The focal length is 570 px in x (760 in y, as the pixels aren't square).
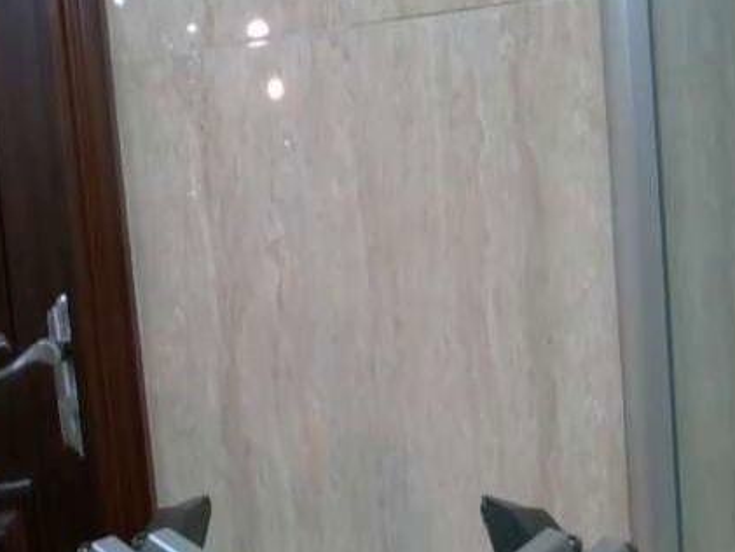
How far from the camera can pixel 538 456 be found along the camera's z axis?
0.628 meters

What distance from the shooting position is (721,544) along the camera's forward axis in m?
0.627

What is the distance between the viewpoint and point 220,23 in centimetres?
59.6

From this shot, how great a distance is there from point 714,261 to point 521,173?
0.209 m

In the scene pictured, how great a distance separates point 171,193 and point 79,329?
0.147m

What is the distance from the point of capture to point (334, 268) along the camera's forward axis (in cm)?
60.6

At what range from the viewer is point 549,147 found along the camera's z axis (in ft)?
2.064

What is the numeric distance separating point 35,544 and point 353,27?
617mm

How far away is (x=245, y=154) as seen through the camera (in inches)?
23.52

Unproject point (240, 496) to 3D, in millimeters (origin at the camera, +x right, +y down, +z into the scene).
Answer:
(-139, 181, 597)

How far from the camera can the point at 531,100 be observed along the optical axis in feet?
2.058

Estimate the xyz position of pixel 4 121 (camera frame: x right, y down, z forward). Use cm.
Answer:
(-45.0, -14.5, 66.8)

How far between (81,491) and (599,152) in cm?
68.8

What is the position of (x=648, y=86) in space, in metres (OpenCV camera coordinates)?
(0.285, -0.143, 0.603)

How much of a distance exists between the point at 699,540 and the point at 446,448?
0.278 m

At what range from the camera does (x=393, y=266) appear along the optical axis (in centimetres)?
61.2

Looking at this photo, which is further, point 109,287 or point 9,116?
point 9,116

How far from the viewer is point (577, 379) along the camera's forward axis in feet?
2.074

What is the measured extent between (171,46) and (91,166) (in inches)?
5.02
